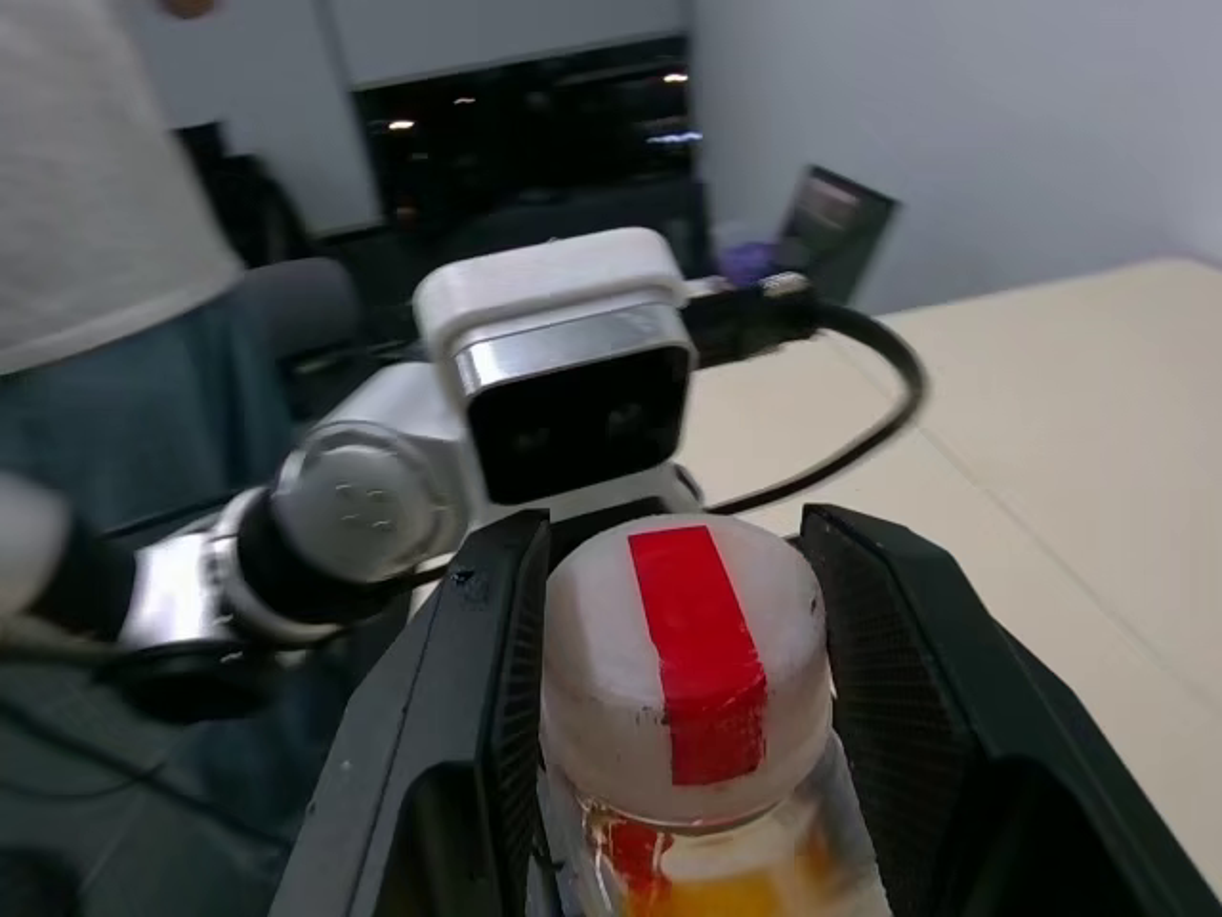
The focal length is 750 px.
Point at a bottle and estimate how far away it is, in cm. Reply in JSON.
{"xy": [701, 801], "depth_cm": 8.6}
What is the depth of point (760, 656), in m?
0.08
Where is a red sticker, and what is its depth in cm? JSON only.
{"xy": [715, 679], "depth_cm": 8.0}
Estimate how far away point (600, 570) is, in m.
0.10
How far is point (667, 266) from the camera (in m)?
0.13
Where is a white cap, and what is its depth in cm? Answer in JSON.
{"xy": [684, 640], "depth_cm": 8.4}
